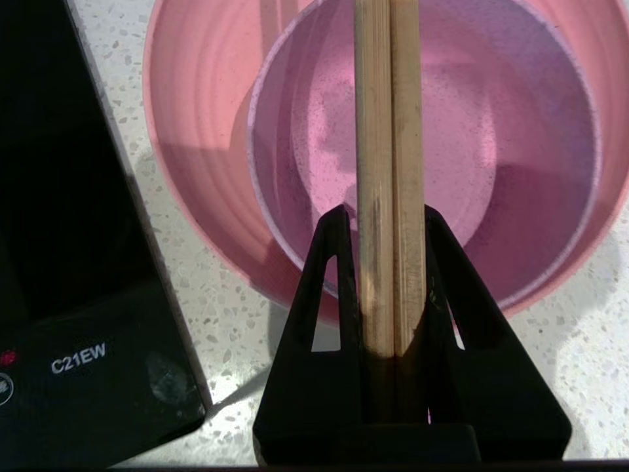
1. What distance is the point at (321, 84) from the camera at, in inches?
7.2 in
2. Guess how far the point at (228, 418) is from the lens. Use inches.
7.0 in
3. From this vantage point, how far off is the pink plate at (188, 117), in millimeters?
178 mm
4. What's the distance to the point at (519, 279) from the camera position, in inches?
5.7 in
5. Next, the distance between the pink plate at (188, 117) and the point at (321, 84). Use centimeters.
5.7 cm
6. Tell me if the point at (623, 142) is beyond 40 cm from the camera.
no
